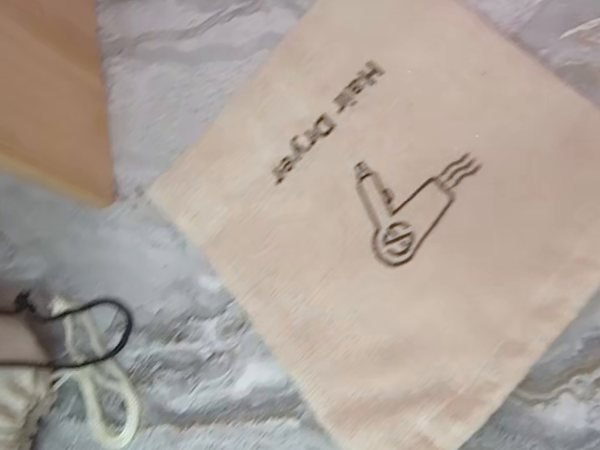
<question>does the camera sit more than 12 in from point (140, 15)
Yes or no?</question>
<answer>yes</answer>
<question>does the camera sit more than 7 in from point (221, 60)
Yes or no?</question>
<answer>yes</answer>
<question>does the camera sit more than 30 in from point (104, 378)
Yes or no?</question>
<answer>no</answer>
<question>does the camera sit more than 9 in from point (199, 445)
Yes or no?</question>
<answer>yes</answer>
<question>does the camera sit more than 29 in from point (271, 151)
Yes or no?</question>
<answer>no</answer>
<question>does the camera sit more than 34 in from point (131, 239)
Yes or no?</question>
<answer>no</answer>
